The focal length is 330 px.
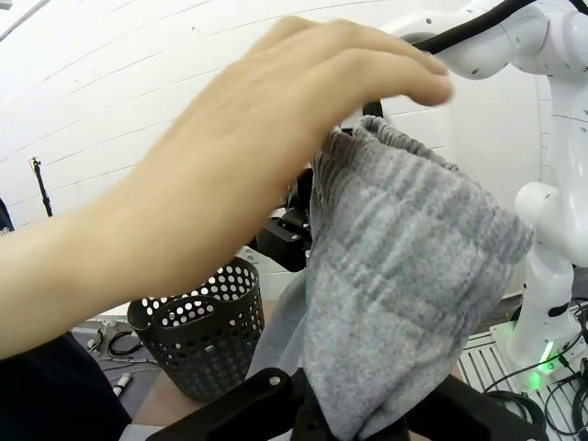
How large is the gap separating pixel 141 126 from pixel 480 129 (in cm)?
174.3

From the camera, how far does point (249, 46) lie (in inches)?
56.46

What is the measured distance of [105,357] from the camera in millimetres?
1884

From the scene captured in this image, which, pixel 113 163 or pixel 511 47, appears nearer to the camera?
pixel 511 47

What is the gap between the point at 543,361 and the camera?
521 mm

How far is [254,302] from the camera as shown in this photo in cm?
52.1

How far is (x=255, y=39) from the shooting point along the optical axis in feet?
4.650

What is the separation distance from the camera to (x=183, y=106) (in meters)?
1.568

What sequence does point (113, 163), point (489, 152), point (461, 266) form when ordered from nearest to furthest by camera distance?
point (461, 266) → point (489, 152) → point (113, 163)

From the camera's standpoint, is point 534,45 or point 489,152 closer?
point 534,45

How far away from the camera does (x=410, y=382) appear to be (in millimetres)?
74

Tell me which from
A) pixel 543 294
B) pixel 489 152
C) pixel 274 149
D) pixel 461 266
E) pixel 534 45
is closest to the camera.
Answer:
pixel 461 266

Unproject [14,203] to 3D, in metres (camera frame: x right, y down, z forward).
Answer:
(-2.148, -0.163, 1.908)

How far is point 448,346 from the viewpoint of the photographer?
7.4 cm

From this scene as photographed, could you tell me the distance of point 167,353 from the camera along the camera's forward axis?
0.449m

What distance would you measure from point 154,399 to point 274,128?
619mm

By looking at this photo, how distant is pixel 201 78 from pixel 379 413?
170.0 centimetres

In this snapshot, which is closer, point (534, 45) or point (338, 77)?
point (338, 77)

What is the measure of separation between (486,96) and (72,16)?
7.648ft

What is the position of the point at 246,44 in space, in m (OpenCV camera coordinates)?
(-0.222, -0.869, 1.431)

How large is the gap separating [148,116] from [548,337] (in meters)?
1.884

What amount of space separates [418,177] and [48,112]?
7.643 ft

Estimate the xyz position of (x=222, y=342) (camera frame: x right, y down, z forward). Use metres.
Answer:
(-0.108, 0.183, 0.486)
